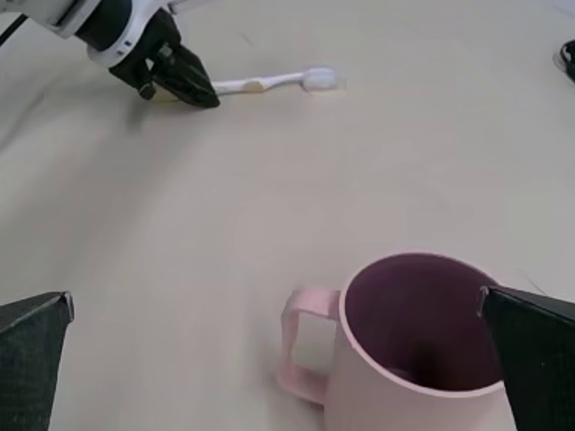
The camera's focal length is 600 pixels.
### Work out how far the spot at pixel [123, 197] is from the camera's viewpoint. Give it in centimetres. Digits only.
45.0

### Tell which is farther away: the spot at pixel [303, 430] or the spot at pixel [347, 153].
spot at pixel [347, 153]

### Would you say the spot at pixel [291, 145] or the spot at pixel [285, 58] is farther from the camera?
spot at pixel [285, 58]

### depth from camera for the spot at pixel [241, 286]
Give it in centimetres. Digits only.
38.6

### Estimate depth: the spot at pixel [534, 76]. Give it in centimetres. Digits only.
62.9

